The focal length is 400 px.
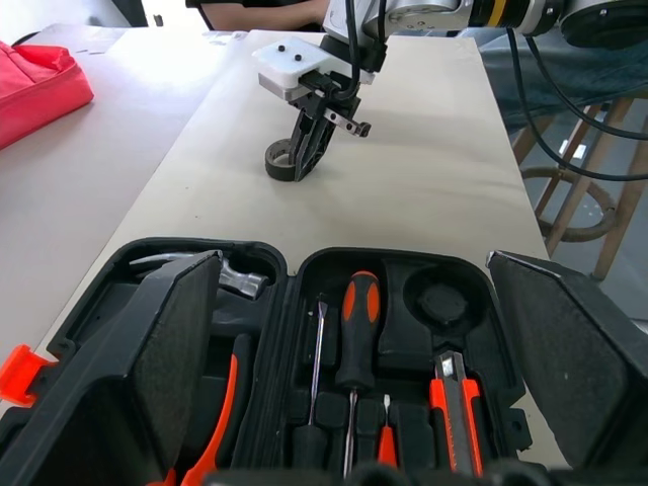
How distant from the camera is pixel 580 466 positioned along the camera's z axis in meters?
0.067

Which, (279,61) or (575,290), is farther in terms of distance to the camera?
(279,61)

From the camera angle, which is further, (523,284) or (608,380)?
(523,284)

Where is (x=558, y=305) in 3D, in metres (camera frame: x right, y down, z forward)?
(0.044, 0.012, 0.075)

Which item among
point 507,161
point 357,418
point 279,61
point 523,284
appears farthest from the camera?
point 507,161

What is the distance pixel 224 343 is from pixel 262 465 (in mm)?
80

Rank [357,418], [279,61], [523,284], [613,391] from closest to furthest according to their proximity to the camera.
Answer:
[613,391]
[523,284]
[357,418]
[279,61]

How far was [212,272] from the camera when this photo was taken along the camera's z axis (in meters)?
0.095

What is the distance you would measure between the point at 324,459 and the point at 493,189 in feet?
0.977

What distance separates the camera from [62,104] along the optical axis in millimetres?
496

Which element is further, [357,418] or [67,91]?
[67,91]

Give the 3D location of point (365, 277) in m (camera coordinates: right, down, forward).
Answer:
(0.028, 0.024, 0.279)

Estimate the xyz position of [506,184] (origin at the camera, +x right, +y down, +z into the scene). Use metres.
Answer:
(0.181, -0.058, 0.400)

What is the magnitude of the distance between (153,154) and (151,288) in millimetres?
419

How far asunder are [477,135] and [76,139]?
46.8 centimetres

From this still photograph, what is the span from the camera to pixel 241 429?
0.687ft

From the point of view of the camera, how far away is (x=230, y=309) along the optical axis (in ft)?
0.879

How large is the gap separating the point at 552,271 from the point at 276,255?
9.03 inches

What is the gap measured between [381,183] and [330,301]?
16.1 cm

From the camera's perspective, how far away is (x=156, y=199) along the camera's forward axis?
0.390 m

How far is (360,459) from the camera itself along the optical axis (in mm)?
206

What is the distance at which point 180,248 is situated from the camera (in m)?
0.306

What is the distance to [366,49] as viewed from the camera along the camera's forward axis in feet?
1.106
